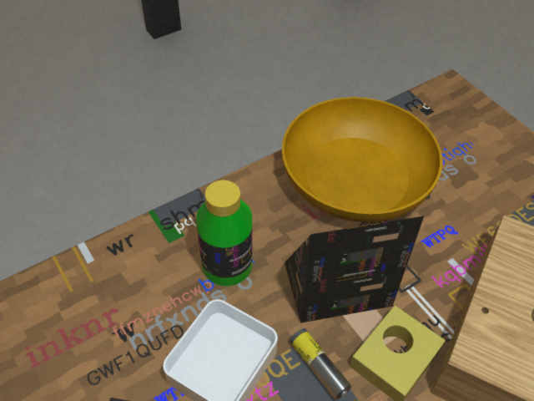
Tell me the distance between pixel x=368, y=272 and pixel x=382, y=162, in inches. Approximately 8 inches.
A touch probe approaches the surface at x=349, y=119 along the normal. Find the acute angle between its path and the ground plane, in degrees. Approximately 41°.
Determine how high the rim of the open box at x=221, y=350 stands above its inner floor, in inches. Approximately 1 inch.
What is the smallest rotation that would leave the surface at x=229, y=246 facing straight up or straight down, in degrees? Approximately 90°.
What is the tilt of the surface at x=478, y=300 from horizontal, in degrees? Approximately 0°.
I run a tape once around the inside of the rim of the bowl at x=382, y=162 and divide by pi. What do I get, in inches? Approximately 6 inches.
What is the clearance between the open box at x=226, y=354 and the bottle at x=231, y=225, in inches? Approximately 1 inch.
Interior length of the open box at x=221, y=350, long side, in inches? Approximately 3 inches.
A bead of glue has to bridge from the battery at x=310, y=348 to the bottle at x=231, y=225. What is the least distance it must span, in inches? Approximately 3 inches.
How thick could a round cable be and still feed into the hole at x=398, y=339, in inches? Approximately 1 inch.
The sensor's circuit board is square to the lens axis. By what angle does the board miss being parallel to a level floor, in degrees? Approximately 39°.
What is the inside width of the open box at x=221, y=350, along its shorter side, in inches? Approximately 3 inches.
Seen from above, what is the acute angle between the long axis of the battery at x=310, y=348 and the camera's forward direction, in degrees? Approximately 36°.
